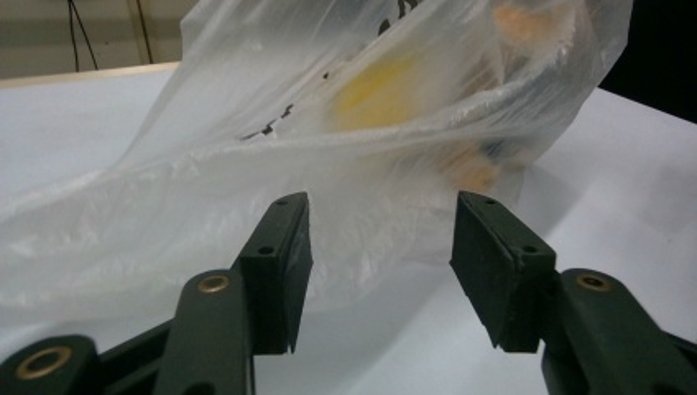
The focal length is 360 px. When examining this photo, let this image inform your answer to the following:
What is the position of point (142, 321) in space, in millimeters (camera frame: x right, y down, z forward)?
(-104, 62, 178)

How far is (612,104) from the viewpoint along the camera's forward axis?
1.677 feet

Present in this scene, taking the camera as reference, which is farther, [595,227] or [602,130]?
[602,130]

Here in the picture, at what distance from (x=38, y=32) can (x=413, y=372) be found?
1.499 m

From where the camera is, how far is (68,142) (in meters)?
0.282

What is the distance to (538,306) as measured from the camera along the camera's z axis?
7.2 cm

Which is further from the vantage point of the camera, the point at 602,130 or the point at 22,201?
the point at 602,130

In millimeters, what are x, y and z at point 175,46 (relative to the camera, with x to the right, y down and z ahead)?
(-701, -609, 1430)

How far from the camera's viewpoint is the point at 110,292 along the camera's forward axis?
18.2 centimetres

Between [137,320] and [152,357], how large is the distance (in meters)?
0.141

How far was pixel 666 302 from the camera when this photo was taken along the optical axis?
0.778ft

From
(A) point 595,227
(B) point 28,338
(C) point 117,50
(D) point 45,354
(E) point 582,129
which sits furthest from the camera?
(C) point 117,50

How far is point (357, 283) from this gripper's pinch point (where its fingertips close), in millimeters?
106

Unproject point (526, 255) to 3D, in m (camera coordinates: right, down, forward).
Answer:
(0.035, 0.011, 0.069)

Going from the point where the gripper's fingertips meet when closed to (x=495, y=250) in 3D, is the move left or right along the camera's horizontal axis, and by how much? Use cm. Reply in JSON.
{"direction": "right", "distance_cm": 2.2}

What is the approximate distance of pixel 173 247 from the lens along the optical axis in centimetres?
20.5

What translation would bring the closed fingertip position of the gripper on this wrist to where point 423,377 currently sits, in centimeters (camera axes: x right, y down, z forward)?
(2.8, 8.3, 6.5)

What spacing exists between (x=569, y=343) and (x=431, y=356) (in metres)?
0.137

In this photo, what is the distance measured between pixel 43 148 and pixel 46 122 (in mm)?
43

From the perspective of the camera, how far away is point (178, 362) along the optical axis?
1.94 inches

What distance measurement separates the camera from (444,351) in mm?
190

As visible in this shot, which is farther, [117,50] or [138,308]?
[117,50]

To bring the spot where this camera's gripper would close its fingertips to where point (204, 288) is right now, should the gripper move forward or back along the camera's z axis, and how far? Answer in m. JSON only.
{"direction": "back", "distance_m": 0.047}

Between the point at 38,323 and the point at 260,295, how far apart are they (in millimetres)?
167

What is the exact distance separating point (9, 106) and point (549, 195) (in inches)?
18.95

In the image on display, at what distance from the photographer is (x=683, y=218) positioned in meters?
0.314

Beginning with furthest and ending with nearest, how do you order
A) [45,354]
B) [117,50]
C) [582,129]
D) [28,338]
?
1. [117,50]
2. [582,129]
3. [28,338]
4. [45,354]
